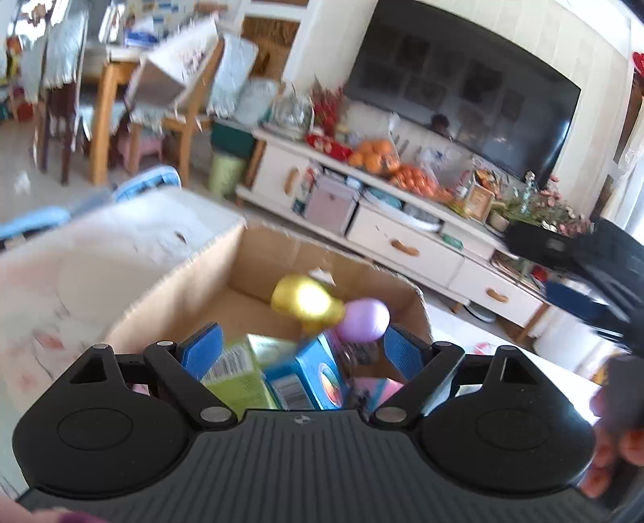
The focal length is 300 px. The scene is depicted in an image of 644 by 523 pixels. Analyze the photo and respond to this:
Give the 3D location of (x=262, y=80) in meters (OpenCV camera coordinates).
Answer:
(-0.242, -0.978, 1.460)

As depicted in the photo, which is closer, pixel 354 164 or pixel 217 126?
pixel 354 164

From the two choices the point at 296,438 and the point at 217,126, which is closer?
the point at 296,438

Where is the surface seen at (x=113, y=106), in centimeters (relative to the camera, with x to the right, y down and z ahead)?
(-96.2, -74.7, 113.2)

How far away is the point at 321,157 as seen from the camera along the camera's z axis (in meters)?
1.254

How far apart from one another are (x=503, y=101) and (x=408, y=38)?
0.557m

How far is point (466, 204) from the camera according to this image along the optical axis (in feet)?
3.950

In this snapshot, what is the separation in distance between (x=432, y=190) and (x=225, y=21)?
1.593m

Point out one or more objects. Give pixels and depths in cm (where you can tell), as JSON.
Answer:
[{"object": "blue carton", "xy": [310, 378]}, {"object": "pink pack", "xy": [387, 388]}, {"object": "pale printed cloth", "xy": [60, 282], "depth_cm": 26.5}, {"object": "white TV cabinet", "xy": [403, 241], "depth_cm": 126.7}, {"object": "green carton", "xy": [238, 378]}, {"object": "large TV", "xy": [463, 101], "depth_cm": 115.0}]

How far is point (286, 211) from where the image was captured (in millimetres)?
1417

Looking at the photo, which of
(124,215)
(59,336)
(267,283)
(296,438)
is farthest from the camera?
(124,215)

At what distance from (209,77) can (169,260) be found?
117.1cm

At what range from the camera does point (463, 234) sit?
120.5cm

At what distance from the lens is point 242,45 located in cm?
119.1

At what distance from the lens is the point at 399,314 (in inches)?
12.17

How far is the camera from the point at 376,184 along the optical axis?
120.8 centimetres

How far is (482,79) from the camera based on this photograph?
106.4 centimetres

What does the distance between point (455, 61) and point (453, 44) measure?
98 millimetres
